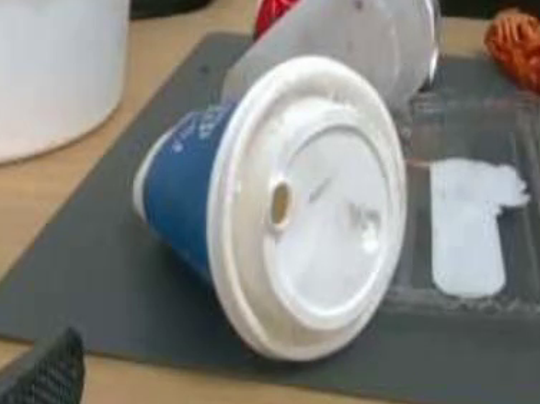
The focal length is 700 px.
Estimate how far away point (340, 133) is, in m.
0.255
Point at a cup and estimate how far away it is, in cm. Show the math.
Pixel: (368, 19)
Endpoints: (292, 7), (401, 106)
Size in pixels = sqrt((401 - 292)^2 + (106 - 7)^2) = 147 px
Real size ≈ 8.7 cm
Distance = focal length * real size / size in pixels = 700 * 8.7 / 147 = 41.4 cm
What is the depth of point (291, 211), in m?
0.246
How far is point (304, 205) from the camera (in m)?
0.250
